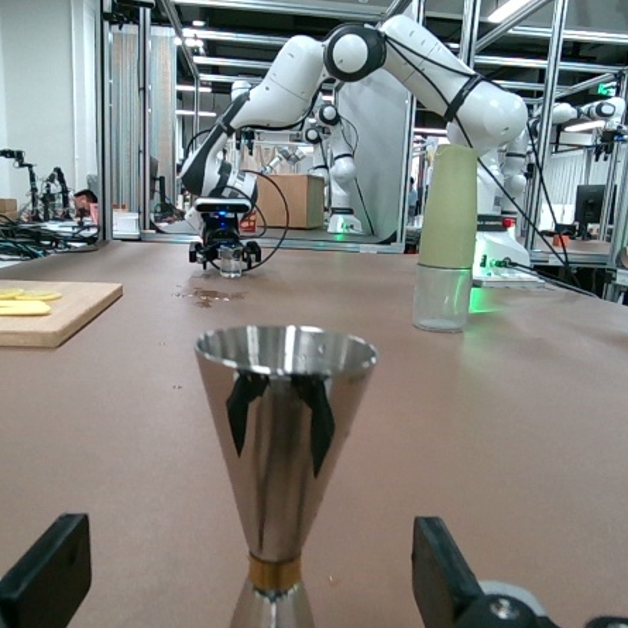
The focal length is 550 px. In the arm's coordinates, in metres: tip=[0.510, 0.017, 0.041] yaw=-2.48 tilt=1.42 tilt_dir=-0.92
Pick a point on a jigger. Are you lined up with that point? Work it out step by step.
Jigger: pixel (284, 442)
Spot straight below the gripper: (253, 581)
Error right in the picture ≈ 0.008 m
Error up in the picture ≈ -0.024 m (measured parallel to the ground, though from here the point appears above the landing spot)
Picture right, in the arm's axes = (cos(yaw), sin(yaw)) = (cos(-2.48), sin(-2.48)) = (-0.789, -0.614)
Picture up, in the arm's axes = (-sin(yaw), cos(yaw)) = (0.614, -0.789)
Move = error right × picture right + error up × picture up = 0.008 × (-0.789, -0.614) + (-0.024) × (0.614, -0.789) = (-0.021, 0.014) m
Goal = tip + move = (0.510, 0.017) + (-0.021, 0.014) = (0.489, 0.031) m
Length of the move = √((-0.021)² + 0.014²) = 0.025 m
Lined up (within 0.02 m)? 0.025 ≥ 0.02, so no
